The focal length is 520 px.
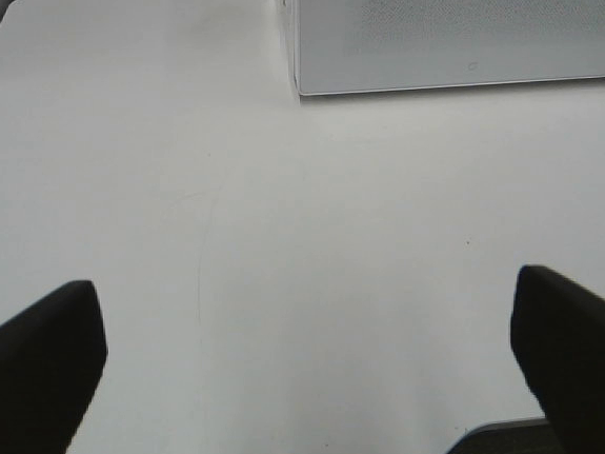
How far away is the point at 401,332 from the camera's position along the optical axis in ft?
1.26

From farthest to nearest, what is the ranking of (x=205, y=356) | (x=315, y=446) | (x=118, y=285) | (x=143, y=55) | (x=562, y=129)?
(x=143, y=55), (x=562, y=129), (x=118, y=285), (x=205, y=356), (x=315, y=446)

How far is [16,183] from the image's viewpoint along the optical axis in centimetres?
47.3

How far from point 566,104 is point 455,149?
13.9 centimetres

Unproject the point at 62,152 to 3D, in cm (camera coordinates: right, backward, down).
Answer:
(-22.7, -49.6, -7.1)

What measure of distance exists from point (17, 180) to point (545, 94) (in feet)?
1.72

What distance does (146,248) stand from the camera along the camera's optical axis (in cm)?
43.0

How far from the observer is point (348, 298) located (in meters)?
0.40

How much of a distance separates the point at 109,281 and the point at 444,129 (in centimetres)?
33.7

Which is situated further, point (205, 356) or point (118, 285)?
point (118, 285)

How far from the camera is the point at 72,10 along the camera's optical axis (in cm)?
64.1

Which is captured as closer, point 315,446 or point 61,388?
point 61,388

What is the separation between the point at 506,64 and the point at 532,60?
1.03 inches

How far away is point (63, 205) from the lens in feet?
1.50

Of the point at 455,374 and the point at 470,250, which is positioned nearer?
the point at 455,374

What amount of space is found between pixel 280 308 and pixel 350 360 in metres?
0.07

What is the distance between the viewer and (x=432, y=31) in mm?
470

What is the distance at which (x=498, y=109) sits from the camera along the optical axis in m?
0.53

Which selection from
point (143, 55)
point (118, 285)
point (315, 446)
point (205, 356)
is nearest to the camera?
point (315, 446)

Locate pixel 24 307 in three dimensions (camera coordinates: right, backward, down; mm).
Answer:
(-208, -400, 59)

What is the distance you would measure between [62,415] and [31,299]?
0.34 m

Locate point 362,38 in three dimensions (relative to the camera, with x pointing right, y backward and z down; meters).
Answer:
(0.055, -0.469, -0.173)

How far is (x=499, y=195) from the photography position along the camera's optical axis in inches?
18.05
